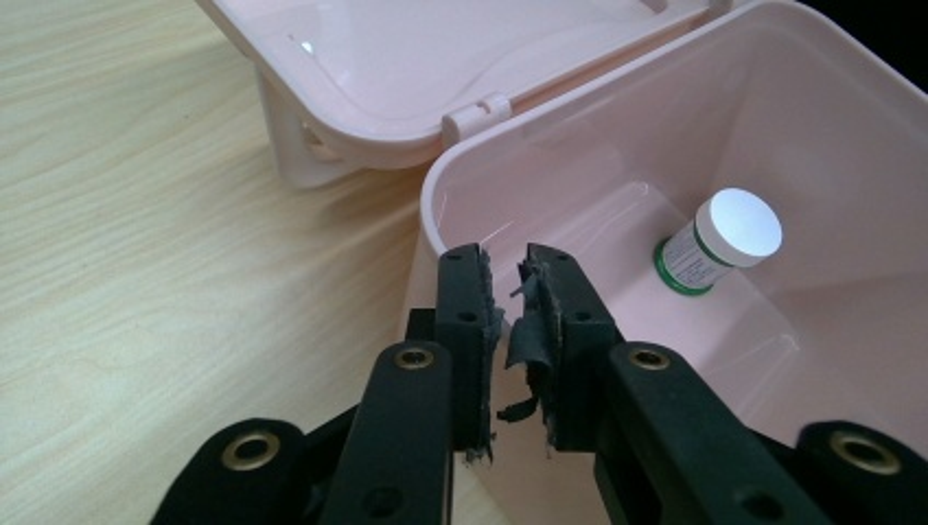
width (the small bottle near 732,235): 1.3 inches
